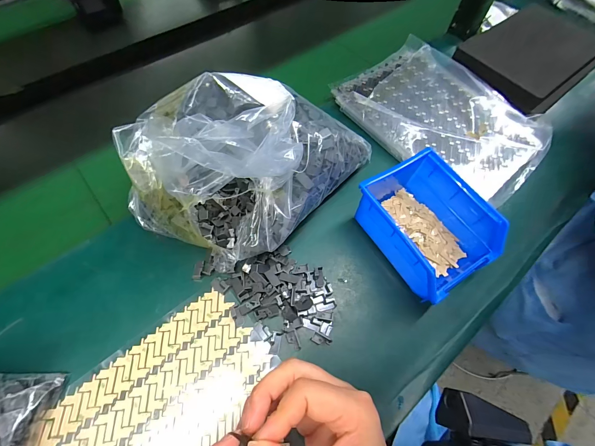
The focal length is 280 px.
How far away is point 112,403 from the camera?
260mm

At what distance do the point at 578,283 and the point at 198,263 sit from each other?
603 mm

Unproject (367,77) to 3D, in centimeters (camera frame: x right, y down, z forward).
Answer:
(11.6, -24.0, 47.0)

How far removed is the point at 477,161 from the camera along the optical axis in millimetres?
401

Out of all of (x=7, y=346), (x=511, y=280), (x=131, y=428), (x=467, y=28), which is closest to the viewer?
(x=131, y=428)

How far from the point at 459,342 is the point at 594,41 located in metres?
0.602

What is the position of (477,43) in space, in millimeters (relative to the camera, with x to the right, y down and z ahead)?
(293, -292, 469)

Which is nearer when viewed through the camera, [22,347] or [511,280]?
[22,347]

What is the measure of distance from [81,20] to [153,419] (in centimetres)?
72.6

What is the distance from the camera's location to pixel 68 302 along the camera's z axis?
0.302 m

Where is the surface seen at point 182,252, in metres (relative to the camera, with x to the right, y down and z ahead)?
(-0.134, 0.035, 0.329)

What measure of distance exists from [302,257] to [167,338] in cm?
16.6

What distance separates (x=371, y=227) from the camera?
0.331 metres

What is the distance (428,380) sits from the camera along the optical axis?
284 millimetres

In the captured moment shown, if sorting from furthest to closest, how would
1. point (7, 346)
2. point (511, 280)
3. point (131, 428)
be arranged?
point (511, 280) → point (7, 346) → point (131, 428)

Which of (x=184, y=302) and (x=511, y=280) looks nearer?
(x=184, y=302)

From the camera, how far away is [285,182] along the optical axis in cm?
28.3

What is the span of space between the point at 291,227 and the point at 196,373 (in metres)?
0.171

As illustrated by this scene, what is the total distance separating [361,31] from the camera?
0.603 meters

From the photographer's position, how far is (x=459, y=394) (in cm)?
22.8

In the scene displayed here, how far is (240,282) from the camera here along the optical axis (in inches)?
12.23

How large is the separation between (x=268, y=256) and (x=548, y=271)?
54.7 centimetres

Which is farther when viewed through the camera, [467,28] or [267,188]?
[467,28]
